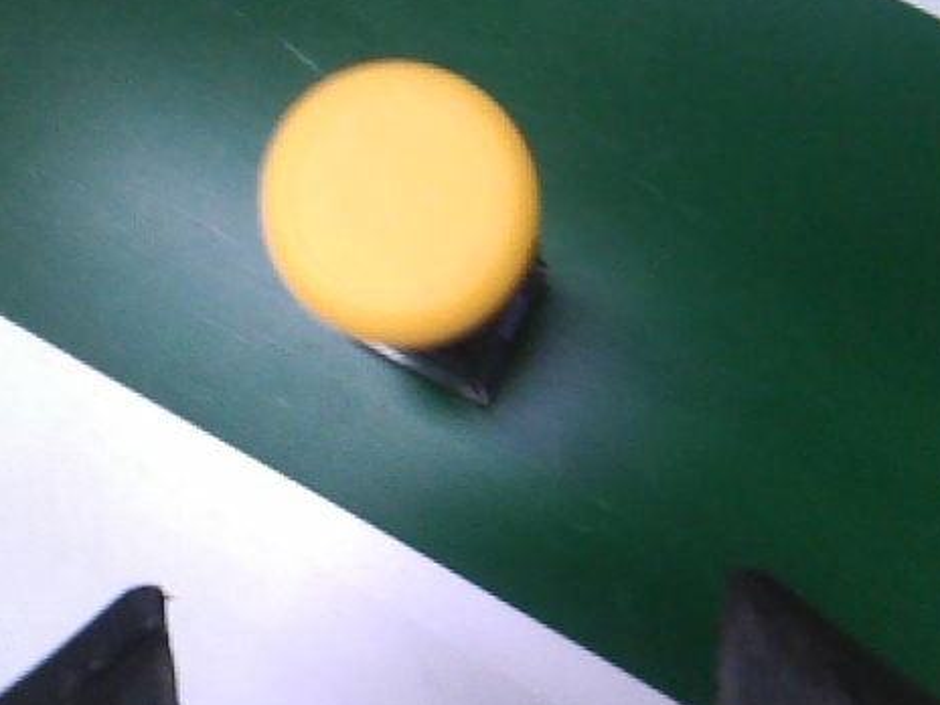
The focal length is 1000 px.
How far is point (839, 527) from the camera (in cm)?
20.0
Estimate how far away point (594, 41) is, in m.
0.213
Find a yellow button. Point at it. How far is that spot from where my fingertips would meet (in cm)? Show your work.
Where the fingertips would meet: at (468, 657), depth: about 11.7 cm
Yellow button: at (398, 173), depth: about 11.3 cm
Ahead = object depth - fingertip depth = 11.3 - 11.7 = -0.4 cm
Right of the fingertips: about -0.8 cm
Down from the fingertips: about -5.6 cm
Total distance = sqrt(ahead^2 + right^2 + down^2) = sqrt((-0.4)^2 + (-0.8)^2 + (-5.6)^2) = 5.7 cm
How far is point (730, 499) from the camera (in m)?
0.202
